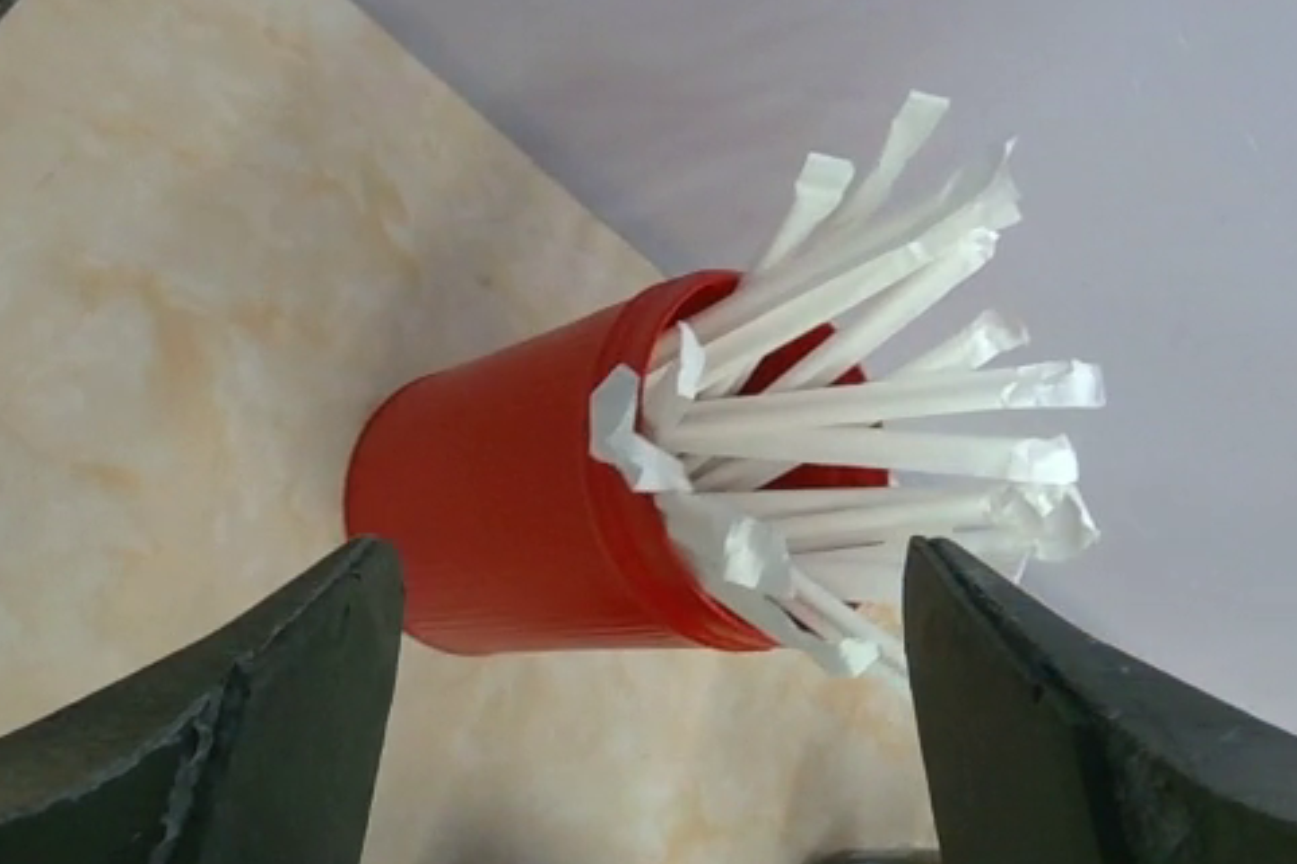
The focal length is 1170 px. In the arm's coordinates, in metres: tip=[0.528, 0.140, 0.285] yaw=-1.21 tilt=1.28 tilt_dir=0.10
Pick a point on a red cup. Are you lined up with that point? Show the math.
Red cup: pixel (547, 569)
Going straight down, the gripper lands at: (63, 688)
Offset right in the picture: about 0.096 m
Offset up in the picture: about 0.033 m
Picture right, in the arm's axes = (cos(yaw), sin(yaw)) = (cos(-1.21), sin(-1.21)) = (0.353, -0.936)
Picture up, in the arm's axes = (-sin(yaw), cos(yaw)) = (0.936, 0.353)
Move = offset right * picture right + offset up * picture up = 0.096 * (0.353, -0.936) + 0.033 * (0.936, 0.353) = (0.065, -0.078) m
New position = tip + move = (0.528, 0.140) + (0.065, -0.078) = (0.593, 0.062) m
Length of the move = sqrt(0.065^2 + (-0.078)^2) = 0.102 m
Lined up (within 0.02 m)? 0.102 >= 0.02, so no
